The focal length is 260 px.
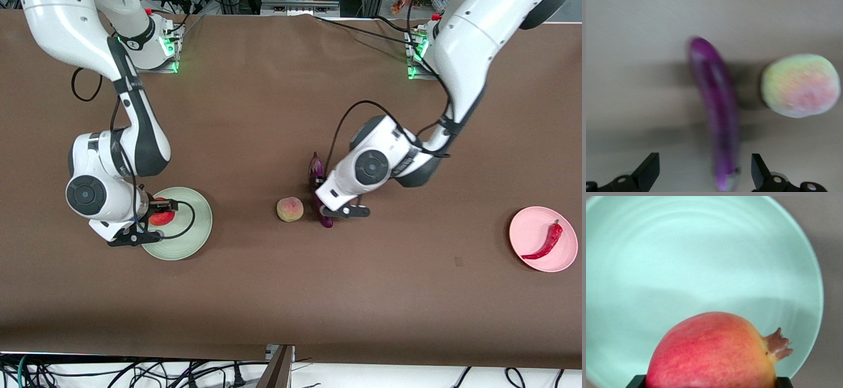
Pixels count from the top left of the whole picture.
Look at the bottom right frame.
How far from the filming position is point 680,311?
24.5 cm

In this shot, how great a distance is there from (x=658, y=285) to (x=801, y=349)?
0.468 feet

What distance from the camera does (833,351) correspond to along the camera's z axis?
25.6 cm

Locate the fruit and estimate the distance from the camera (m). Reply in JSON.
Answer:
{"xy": [713, 377], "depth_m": 0.126}

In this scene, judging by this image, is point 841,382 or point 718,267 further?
point 841,382

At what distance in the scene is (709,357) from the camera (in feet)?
0.425

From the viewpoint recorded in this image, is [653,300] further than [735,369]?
Yes

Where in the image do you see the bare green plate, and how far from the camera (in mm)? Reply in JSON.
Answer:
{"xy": [683, 251], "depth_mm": 226}

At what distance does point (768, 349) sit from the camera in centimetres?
14.9

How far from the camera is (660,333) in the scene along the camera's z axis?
25.3 cm

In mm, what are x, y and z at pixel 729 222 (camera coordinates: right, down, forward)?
(13, -58, 214)

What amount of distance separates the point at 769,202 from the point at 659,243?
98 mm

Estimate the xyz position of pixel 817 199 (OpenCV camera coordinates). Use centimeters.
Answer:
(8.7, -7.9, 21.1)

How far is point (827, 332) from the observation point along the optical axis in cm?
25.0

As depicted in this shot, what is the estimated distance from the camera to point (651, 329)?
251 millimetres

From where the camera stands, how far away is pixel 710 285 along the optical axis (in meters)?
0.235

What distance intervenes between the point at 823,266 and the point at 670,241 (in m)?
0.139

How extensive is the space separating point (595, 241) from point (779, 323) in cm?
17.5
